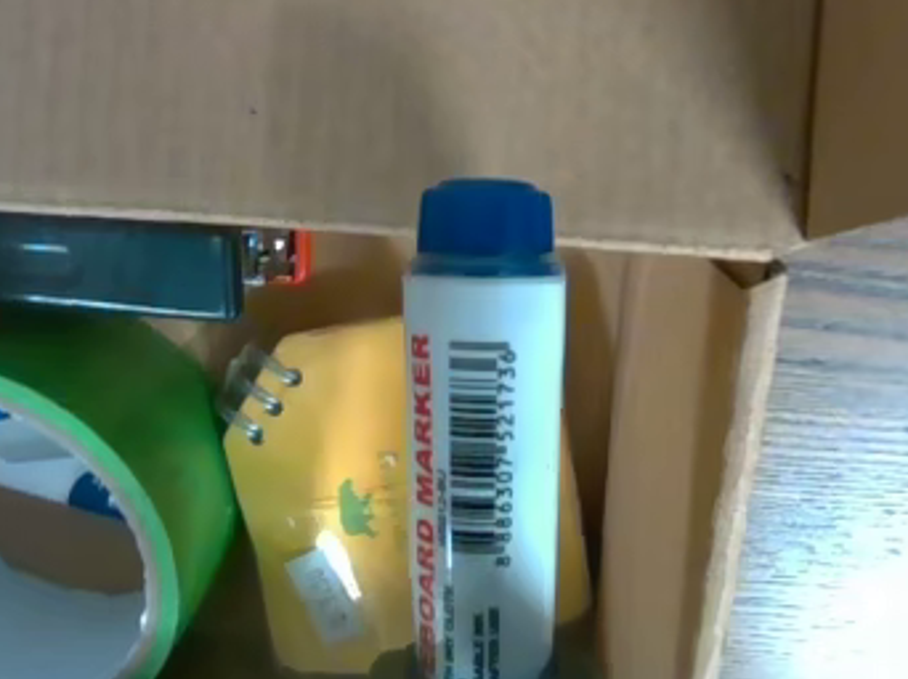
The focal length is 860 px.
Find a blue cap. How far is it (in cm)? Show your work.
Location: (487, 218)
Endpoints: (420, 217), (550, 217)
Size in pixels = 550 - 420 = 130 px
Real size ≈ 1.1 cm
Depth = focal length * real size / size in pixels = 860 * 1.1 / 130 = 7.3 cm
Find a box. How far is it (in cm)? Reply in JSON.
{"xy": [736, 62], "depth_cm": 10.6}
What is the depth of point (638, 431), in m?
0.171
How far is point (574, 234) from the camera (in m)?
0.107
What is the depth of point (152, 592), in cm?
17.7
